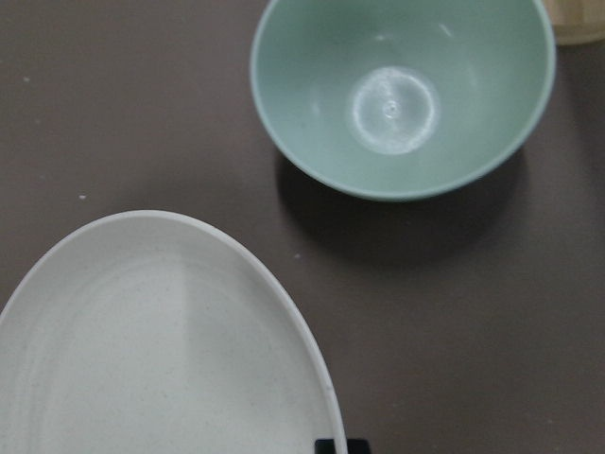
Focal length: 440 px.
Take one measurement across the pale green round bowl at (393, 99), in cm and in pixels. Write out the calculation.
Actual size: about 12.6 cm
Opposite edges: (254, 100), (546, 100)
Size in pixels = 546 - 254 = 292 px
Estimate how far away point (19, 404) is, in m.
0.21
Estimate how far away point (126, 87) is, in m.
0.29
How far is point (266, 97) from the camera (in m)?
0.21
